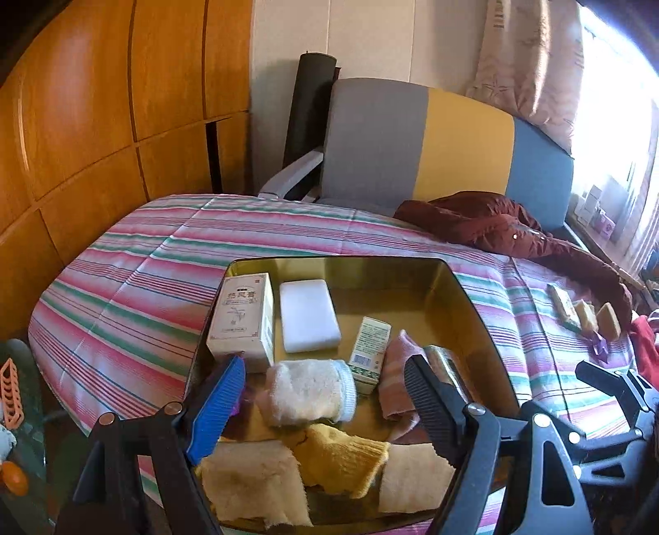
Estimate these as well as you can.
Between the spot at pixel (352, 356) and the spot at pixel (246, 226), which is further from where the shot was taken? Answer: The spot at pixel (246, 226).
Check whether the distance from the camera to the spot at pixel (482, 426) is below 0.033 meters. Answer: No.
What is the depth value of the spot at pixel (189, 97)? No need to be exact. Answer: Approximately 0.66 meters.
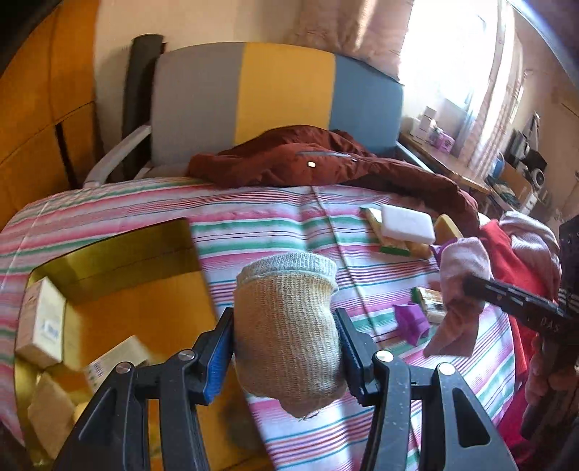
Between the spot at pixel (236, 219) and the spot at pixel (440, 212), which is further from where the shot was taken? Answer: The spot at pixel (440, 212).
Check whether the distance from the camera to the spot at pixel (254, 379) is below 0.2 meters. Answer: Yes.
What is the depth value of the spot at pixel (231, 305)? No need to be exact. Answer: Approximately 0.24 meters.
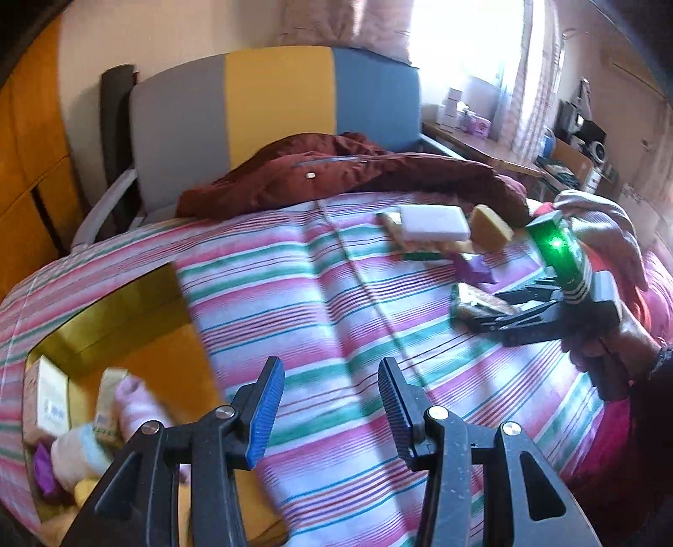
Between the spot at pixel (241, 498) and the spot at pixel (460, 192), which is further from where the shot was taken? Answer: The spot at pixel (460, 192).
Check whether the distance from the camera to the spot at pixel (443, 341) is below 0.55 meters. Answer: Yes.
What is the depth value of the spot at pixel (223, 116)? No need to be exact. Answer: Approximately 0.67 meters.
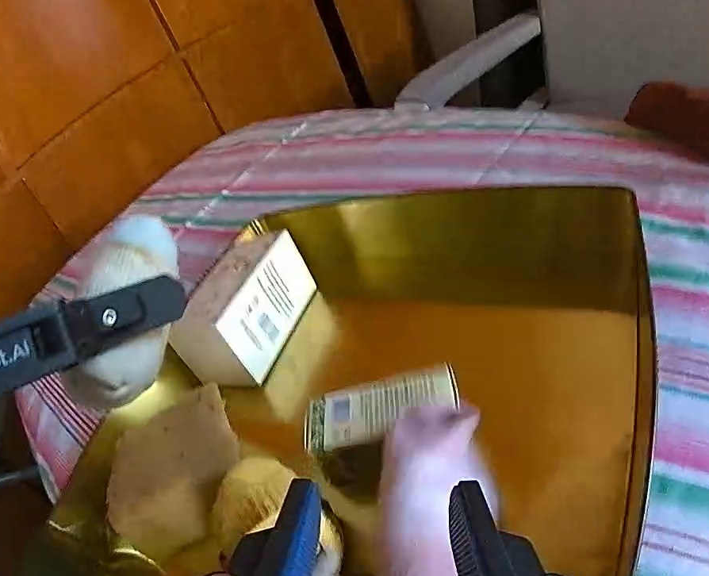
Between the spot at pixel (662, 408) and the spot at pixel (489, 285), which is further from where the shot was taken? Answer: The spot at pixel (489, 285).
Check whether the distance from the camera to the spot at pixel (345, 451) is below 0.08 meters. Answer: No.
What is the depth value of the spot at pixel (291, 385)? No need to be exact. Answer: Approximately 0.29 meters.
